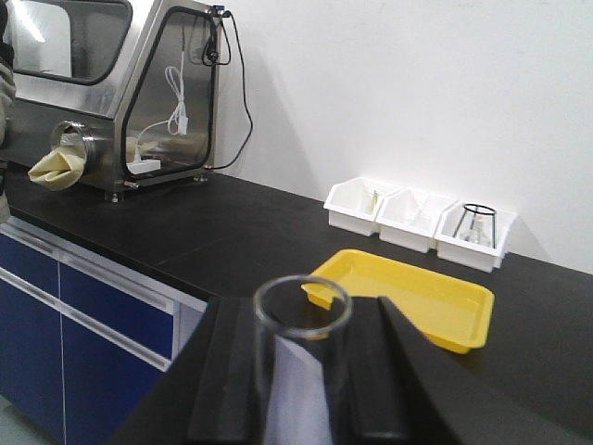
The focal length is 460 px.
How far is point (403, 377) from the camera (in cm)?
8.8
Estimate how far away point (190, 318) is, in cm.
98.3
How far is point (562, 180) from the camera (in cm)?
117.3
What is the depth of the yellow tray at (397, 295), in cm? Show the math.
Physical span ≈ 33.0 cm
Endpoints: (317, 268), (488, 326)
Span in pixels = √((488 - 317)² + (326 - 268)²) = 181 px
Depth = focal length · physical span / span in pixels = 460 · 33.0 / 181 = 83.9 cm
